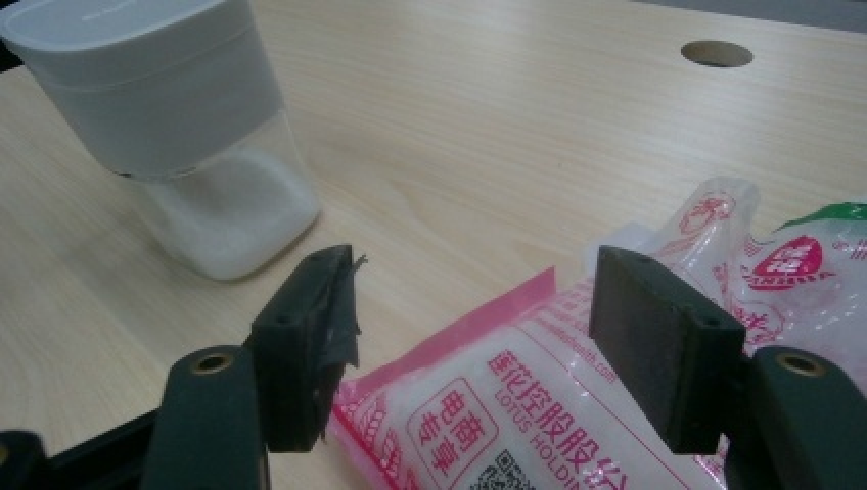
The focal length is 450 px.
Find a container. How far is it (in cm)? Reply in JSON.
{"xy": [152, 68], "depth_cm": 14.3}
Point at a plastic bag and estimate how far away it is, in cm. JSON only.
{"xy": [502, 411], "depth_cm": 11.2}
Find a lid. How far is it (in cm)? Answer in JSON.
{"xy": [88, 43], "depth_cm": 13.7}
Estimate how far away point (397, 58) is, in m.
0.38
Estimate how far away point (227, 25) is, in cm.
15.4
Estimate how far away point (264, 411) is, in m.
0.07
